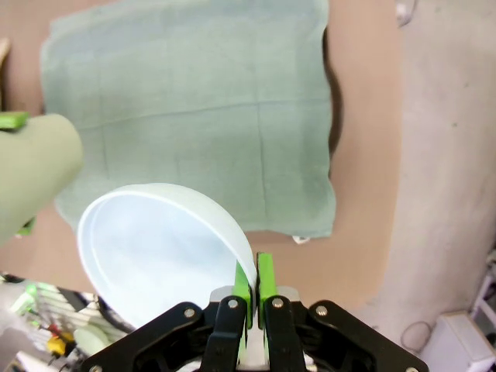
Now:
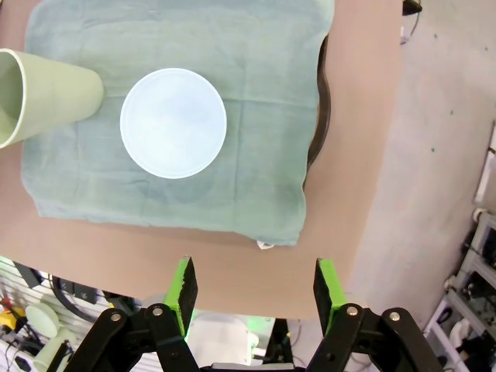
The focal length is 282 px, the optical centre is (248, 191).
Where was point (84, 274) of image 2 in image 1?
hidden
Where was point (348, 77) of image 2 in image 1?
[355, 64]
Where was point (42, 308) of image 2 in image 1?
[90, 330]
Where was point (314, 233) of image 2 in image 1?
[346, 221]
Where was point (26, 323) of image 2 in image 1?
[76, 346]
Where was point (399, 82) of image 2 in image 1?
[411, 62]
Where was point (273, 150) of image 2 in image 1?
[294, 146]
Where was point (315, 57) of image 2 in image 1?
[319, 50]
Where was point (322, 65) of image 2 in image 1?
[327, 57]
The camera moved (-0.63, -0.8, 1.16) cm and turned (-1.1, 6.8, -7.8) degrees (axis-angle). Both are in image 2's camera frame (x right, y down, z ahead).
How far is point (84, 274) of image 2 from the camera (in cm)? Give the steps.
Same point in image 1: hidden, so can't triangulate
Estimated depth ~ 40.0 cm
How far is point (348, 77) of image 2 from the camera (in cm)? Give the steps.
Same point in image 1: (355, 64)
Lens distortion: too large to triangulate
Estimated depth ~ 31.4 cm
